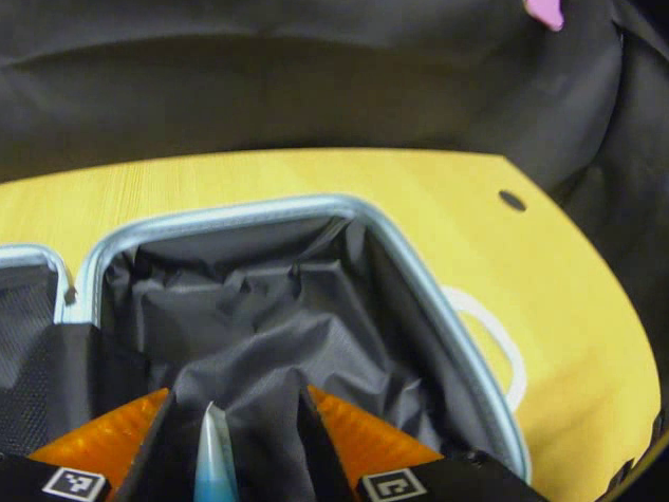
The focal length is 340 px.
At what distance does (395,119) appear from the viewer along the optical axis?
17.03 inches

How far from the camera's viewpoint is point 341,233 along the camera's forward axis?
10.38 inches

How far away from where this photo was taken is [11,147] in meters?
0.22

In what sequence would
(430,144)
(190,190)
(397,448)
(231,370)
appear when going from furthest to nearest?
(430,144)
(190,190)
(231,370)
(397,448)

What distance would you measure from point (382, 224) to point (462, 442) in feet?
0.60

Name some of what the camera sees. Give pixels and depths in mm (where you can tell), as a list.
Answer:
- wooden table (567,293)
- white suitcase handle (503,346): 285 mm

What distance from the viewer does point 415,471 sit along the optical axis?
2.82 inches

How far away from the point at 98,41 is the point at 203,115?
0.501ft

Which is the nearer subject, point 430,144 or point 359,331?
point 359,331

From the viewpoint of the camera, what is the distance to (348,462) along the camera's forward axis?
83 millimetres

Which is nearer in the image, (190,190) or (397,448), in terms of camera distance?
(397,448)

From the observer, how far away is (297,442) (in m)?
0.17

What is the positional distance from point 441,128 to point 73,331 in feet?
1.75

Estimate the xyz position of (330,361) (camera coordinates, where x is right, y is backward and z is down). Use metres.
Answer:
(0.000, -0.219, 0.086)

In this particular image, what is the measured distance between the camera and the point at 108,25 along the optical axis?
0.615 ft

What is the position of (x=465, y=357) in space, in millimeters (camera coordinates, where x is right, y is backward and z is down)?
(84, -185, 71)

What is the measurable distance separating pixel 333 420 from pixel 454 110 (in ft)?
1.64

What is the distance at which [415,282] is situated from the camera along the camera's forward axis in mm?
222
